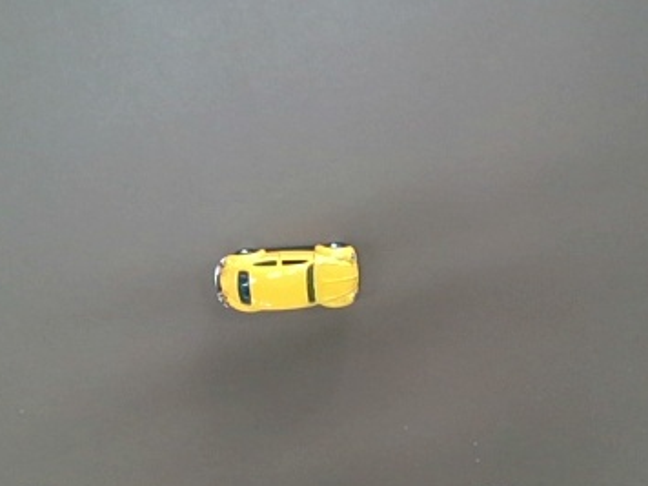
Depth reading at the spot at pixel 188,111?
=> approx. 0.531 m
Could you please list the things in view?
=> There is a single yellow toy car on a plain grey surface.
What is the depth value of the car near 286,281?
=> approx. 0.527 m
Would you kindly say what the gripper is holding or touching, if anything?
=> Nothing that can be seen
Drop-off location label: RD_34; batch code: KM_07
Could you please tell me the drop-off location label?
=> RD_34
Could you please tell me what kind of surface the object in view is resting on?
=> A plain grey surface
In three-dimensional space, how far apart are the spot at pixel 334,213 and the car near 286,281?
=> approx. 0.068 m
